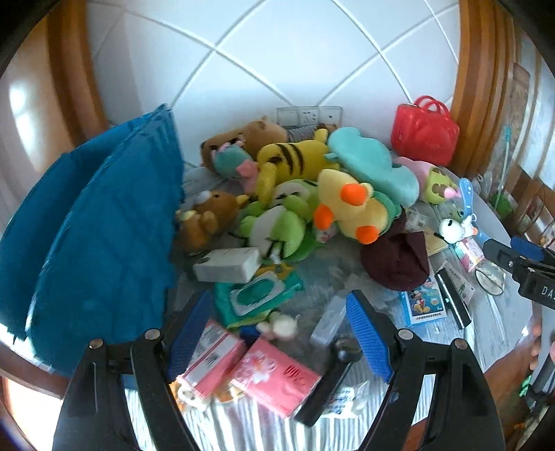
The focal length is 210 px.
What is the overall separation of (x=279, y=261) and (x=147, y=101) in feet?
2.265

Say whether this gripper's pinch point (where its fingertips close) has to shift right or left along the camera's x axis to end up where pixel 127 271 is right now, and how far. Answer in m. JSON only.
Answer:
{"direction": "left", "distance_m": 0.167}

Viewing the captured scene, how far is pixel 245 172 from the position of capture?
546 mm

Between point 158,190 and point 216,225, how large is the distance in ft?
0.453

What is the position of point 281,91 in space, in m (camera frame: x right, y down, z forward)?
(0.016, -0.492, 0.615)

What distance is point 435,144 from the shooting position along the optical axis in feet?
2.072

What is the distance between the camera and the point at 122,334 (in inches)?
6.20

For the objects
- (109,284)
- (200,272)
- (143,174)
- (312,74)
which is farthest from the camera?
(312,74)

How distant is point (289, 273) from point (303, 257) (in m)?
0.066

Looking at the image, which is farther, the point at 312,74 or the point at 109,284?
the point at 312,74

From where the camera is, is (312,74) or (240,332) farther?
(312,74)

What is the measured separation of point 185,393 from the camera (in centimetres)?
24.2

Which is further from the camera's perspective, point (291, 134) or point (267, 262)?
point (291, 134)

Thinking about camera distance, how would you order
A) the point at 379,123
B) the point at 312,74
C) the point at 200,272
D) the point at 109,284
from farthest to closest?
the point at 379,123 > the point at 312,74 > the point at 200,272 > the point at 109,284

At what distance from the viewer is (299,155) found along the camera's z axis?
50.6 centimetres

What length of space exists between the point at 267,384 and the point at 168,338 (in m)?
0.245

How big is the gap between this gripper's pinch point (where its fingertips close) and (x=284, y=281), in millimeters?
244

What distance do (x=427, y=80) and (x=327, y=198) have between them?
34.40 inches

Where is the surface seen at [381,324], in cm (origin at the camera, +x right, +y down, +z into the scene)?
(4.8, 4.1, 8.3)

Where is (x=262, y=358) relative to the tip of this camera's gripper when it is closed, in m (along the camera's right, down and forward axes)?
(-0.020, 0.146, 0.142)

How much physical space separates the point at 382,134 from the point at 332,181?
25.84 inches

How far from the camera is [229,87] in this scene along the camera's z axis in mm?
574

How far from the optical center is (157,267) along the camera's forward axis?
0.273 meters

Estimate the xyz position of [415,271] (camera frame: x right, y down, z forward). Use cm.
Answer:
(28.9, 7.7, 37.3)

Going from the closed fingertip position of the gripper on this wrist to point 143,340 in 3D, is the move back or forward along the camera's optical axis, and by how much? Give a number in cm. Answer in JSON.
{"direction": "back", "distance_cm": 6.5}

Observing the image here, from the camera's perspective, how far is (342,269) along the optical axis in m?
0.434

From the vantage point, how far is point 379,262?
391mm
